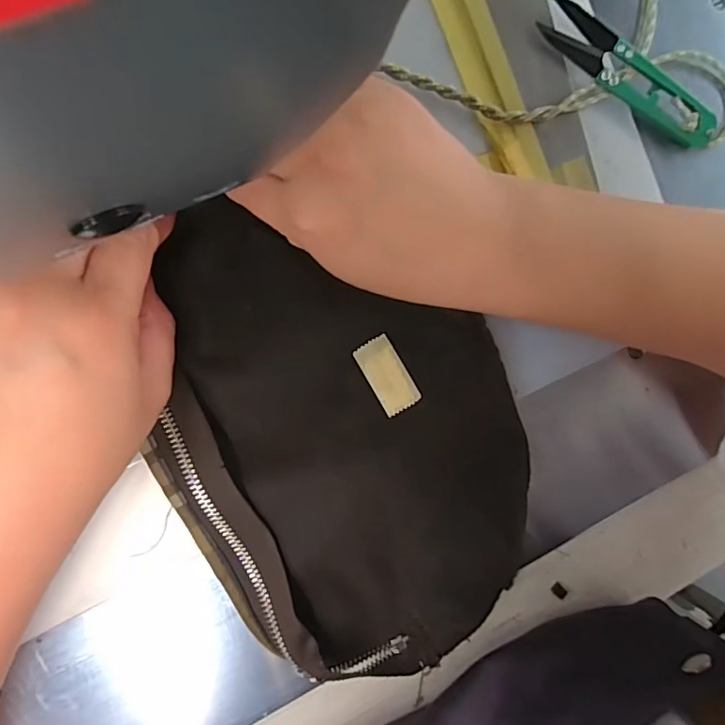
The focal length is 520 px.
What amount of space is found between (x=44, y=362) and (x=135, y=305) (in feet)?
0.11

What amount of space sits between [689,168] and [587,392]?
14.9 centimetres

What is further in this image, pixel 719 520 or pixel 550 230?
pixel 719 520

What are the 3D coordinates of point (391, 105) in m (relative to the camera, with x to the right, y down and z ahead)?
(0.010, -0.092, 0.185)

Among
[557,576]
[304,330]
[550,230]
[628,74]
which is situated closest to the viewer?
[550,230]

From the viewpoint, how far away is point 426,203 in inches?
7.58

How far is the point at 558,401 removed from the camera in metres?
0.38

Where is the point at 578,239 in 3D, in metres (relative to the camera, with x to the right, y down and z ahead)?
(0.085, -0.049, 0.206)

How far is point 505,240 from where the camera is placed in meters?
0.20

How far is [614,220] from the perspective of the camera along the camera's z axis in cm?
20.9

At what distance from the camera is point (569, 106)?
0.26 metres

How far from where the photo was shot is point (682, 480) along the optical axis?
0.30 meters

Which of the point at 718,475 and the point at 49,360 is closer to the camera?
the point at 49,360

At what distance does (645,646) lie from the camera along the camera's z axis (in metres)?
0.23

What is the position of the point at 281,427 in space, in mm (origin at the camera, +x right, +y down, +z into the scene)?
(-37, 30, 237)

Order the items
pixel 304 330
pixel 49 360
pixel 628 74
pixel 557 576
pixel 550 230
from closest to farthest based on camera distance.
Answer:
pixel 49 360
pixel 550 230
pixel 304 330
pixel 628 74
pixel 557 576

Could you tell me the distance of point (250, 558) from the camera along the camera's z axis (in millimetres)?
242

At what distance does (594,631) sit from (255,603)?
0.16 m

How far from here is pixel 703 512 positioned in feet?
1.00

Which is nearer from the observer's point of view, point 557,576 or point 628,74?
point 628,74

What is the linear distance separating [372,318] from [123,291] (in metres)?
0.11

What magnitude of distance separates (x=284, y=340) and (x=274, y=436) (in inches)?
1.73

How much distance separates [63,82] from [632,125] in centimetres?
26.0
